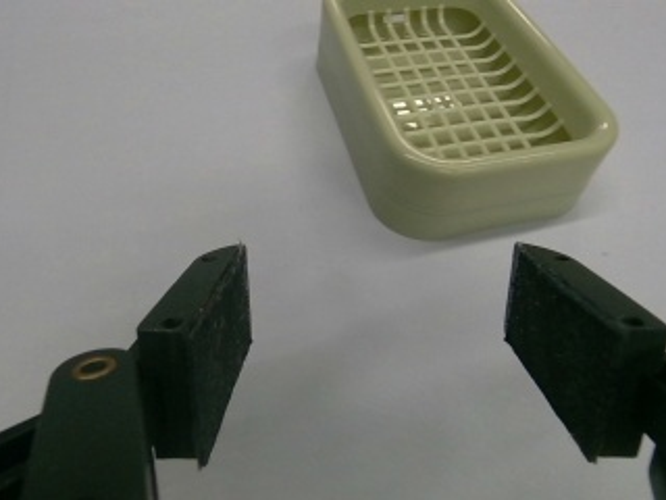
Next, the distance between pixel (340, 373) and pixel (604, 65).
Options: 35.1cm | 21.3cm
21.3cm
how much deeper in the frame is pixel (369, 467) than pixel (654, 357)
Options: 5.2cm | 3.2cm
5.2cm
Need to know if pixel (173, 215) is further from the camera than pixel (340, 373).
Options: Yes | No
Yes
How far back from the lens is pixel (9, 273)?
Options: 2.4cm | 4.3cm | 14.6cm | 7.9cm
14.6cm
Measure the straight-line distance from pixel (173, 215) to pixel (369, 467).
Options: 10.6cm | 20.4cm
10.6cm
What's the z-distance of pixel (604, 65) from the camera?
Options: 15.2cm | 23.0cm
23.0cm
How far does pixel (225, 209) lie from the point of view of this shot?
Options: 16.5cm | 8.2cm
16.5cm
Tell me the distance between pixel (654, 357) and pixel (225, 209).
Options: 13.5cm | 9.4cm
13.5cm
